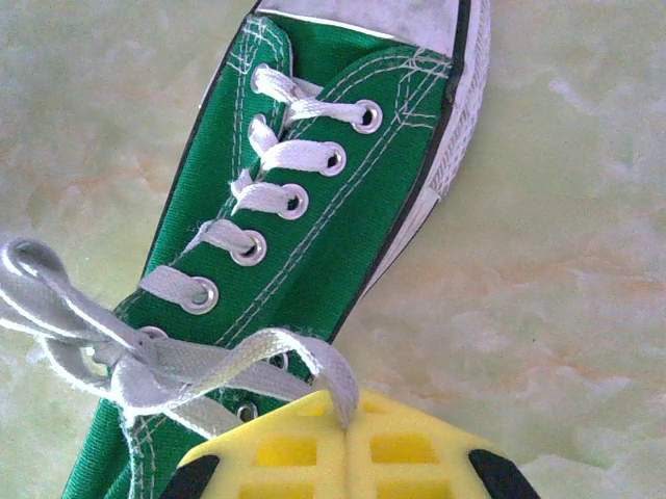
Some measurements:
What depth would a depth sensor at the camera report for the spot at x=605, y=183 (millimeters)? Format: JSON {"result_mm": 137}
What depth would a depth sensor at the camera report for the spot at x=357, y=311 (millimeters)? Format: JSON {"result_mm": 147}
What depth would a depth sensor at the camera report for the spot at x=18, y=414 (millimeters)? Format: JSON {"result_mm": 170}
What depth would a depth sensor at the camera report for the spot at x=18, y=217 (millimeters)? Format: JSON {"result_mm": 185}
